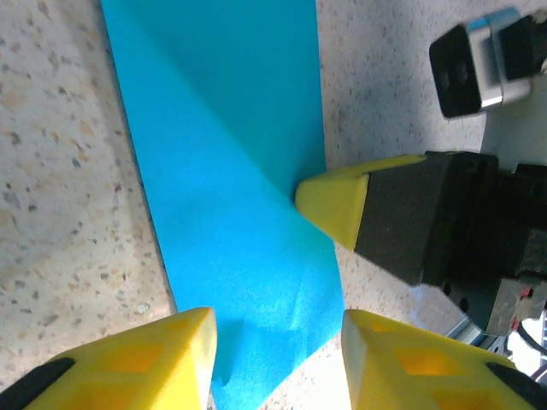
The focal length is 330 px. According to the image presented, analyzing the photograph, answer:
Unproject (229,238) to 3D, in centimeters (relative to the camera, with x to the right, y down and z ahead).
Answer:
(-2.0, 1.5, 15.1)

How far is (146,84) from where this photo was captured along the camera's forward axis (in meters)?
0.122

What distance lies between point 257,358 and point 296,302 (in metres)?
0.034

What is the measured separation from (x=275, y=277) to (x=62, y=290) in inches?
3.68

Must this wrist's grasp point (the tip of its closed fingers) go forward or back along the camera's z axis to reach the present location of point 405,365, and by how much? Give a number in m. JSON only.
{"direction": "back", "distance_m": 0.021}

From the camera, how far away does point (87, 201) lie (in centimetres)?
11.3

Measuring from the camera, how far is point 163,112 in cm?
12.7

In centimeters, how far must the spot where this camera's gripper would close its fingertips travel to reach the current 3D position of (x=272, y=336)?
8.6

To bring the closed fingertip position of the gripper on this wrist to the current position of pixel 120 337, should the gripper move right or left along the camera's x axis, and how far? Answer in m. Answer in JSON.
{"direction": "left", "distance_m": 0.035}

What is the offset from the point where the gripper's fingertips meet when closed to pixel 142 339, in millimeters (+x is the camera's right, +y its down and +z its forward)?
(-30, -5, -20)

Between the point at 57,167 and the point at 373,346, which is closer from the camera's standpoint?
the point at 373,346

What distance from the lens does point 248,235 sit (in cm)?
15.7

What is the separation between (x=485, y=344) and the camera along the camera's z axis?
375mm

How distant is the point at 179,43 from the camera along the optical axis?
128 mm

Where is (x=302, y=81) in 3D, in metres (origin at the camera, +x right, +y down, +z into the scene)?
(0.015, -0.063, 0.170)

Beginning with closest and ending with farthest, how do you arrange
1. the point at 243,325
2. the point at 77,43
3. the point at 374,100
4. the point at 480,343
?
the point at 77,43 → the point at 243,325 → the point at 374,100 → the point at 480,343

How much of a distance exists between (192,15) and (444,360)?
0.140m

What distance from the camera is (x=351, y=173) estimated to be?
0.516 ft

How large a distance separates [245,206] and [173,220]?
0.035 metres

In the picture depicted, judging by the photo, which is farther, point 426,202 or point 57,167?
point 426,202

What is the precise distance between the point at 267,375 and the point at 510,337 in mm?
405

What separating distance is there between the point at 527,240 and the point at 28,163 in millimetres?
169

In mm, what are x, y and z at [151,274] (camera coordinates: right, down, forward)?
(-48, 27, 130)

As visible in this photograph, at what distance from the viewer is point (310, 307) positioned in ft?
0.609

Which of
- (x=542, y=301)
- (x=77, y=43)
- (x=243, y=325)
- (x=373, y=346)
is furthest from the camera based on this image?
(x=243, y=325)

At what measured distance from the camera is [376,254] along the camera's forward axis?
0.147 metres
